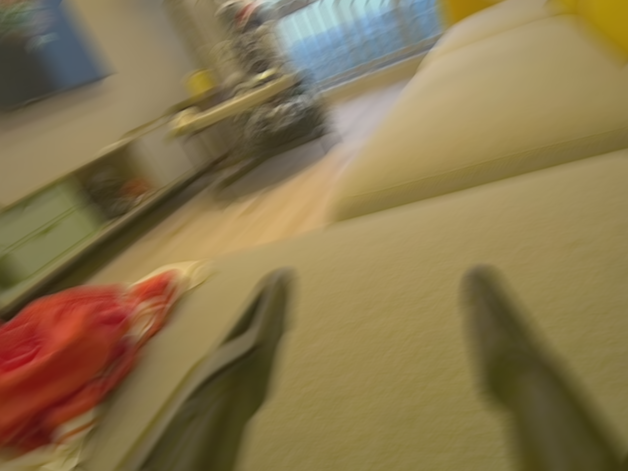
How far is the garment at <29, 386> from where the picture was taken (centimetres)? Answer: 37.0
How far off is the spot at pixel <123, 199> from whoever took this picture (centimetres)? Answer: 275.5
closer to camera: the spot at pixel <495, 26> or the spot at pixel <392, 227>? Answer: spot at pixel <392, 227>
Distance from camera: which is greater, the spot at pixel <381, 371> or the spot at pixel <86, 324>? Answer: spot at pixel <86, 324>
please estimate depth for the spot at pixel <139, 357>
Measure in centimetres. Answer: 46.8
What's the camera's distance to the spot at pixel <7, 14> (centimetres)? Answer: 254.7
